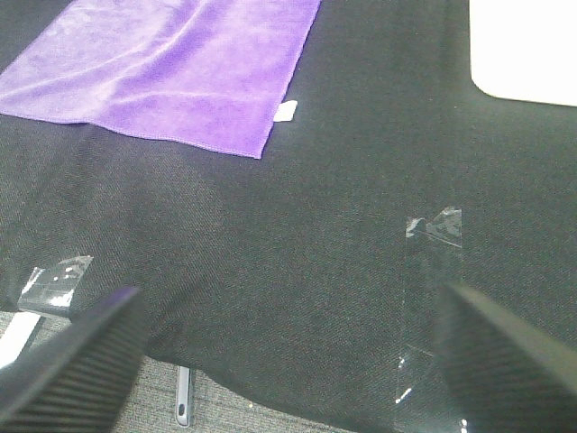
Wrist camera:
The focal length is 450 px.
**camera to the spot at pixel 99,179 distance pls
(A) 84.4cm
(B) 40.4cm**
B

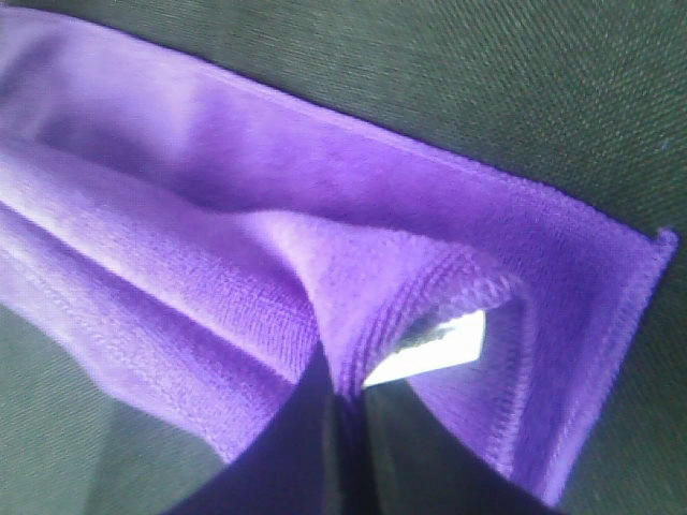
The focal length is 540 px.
**camera to the spot at pixel 374,103 distance pls
(A) 35.3cm
(B) 17.7cm
(C) 4.5cm
(D) 8.9cm**
B

